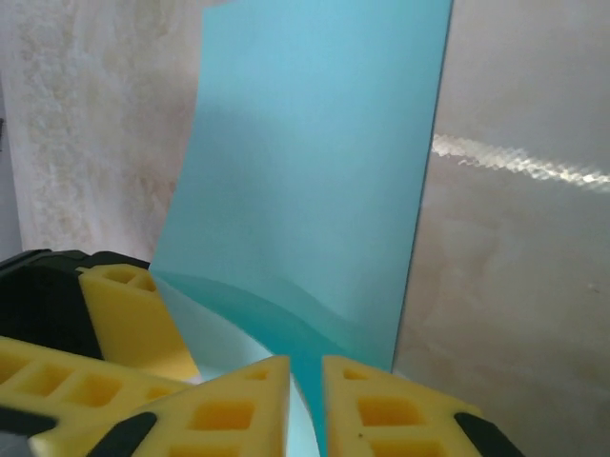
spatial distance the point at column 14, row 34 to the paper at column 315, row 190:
0.420 m
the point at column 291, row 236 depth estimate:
0.120 m
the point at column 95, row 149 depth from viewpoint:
0.240 m
